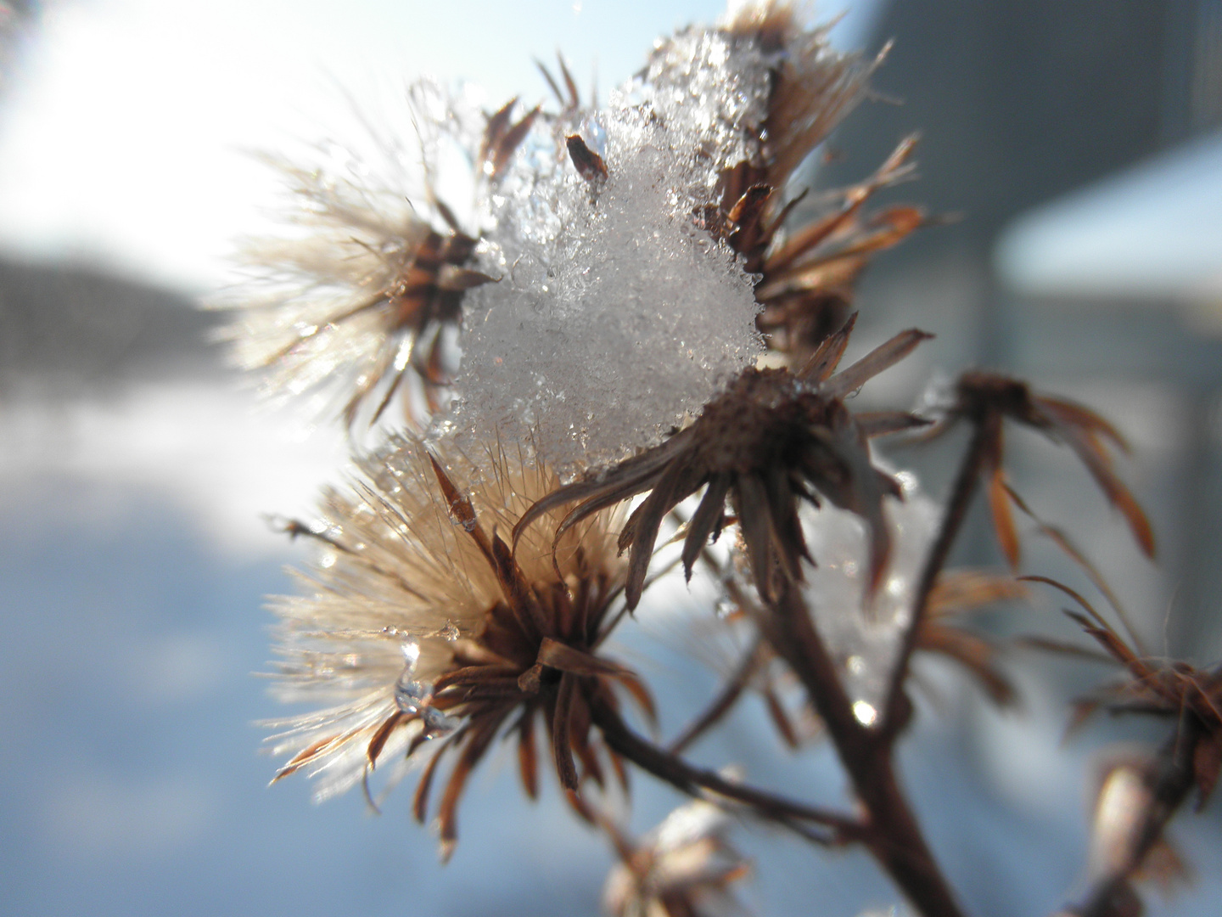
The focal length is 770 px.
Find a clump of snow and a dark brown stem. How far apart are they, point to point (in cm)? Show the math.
Clump of snow: pixel (617, 264), depth ~ 2.7 cm
Dark brown stem: pixel (935, 567), depth ~ 4.0 cm
Gap across the image ~ 2.1 cm
Depth gap = 4.0 - 2.7 = 1.3 cm
Straight-line distance = sqrt(gap across the image**2 + depth gap**2) = sqrt(2.1**2 + 1.3**2) = 2.5 cm
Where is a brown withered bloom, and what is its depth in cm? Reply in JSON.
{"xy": [446, 630], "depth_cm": 2.8}
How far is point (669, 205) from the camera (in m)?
0.027
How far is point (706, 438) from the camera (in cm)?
2.4
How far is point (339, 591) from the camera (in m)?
0.029
